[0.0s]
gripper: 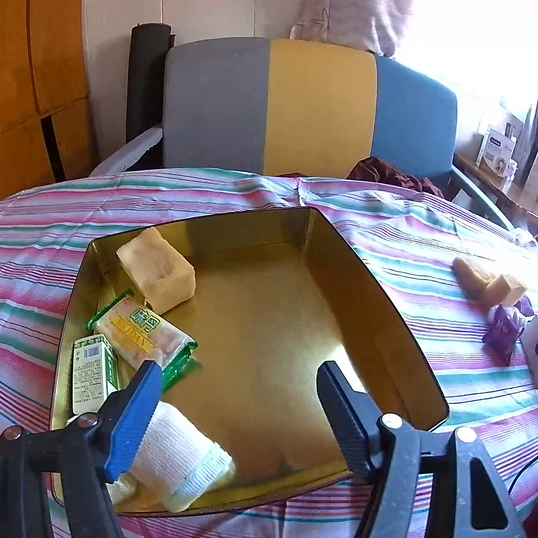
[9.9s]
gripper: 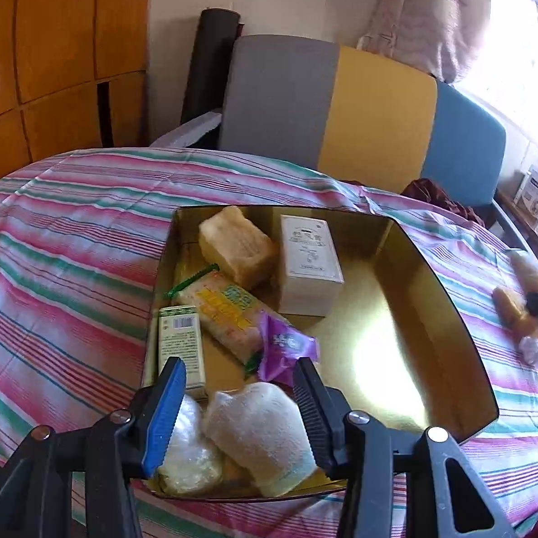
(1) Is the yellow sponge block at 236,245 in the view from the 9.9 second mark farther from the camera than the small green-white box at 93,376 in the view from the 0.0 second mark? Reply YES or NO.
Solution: YES
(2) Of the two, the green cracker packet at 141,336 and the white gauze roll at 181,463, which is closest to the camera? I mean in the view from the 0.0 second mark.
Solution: white gauze roll
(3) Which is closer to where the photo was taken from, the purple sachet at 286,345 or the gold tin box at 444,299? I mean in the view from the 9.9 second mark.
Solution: purple sachet
